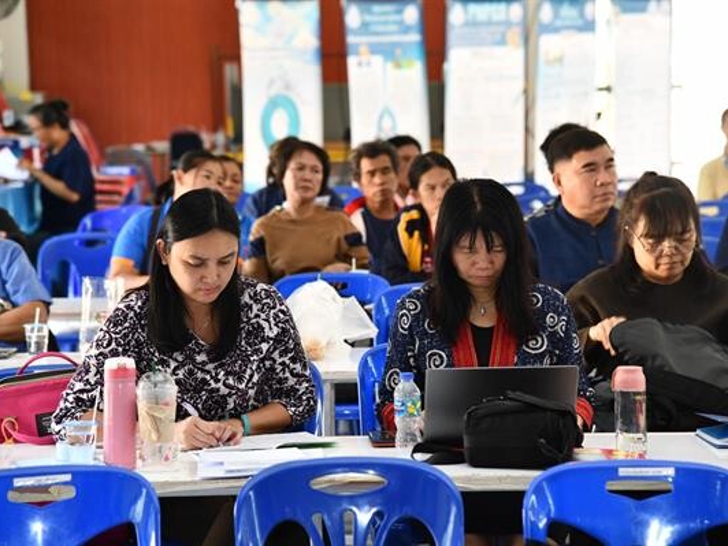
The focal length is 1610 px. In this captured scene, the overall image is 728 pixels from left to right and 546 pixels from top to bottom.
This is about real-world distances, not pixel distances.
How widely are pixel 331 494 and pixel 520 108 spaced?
30.6ft

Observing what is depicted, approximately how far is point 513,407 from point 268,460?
558mm

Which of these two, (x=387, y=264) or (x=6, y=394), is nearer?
(x=6, y=394)

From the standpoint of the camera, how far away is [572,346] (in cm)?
417

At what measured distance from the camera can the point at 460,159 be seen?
1221 centimetres

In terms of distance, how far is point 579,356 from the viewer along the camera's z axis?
165 inches

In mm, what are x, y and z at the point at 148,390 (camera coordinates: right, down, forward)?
(-497, 271, 3724)

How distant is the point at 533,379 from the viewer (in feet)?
12.1

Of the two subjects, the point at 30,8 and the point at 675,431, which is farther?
the point at 30,8

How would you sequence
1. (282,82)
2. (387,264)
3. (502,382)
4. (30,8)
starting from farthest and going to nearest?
(30,8), (282,82), (387,264), (502,382)

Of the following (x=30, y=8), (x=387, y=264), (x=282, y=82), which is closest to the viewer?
(x=387, y=264)

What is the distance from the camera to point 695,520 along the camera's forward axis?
3.11m

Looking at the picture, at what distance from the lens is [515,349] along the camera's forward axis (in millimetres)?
4158

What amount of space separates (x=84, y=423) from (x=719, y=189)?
25.2 feet

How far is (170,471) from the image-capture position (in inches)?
141

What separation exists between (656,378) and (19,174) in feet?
26.2

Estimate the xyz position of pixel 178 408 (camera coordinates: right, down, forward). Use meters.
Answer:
(-0.46, 0.34, 4.04)

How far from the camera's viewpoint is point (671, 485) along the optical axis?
3.13 meters

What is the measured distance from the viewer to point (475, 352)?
419cm

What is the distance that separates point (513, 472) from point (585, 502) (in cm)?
47

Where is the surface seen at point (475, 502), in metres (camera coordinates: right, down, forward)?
(0.27, 0.55, 3.87)

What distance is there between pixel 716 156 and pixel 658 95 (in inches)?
50.3
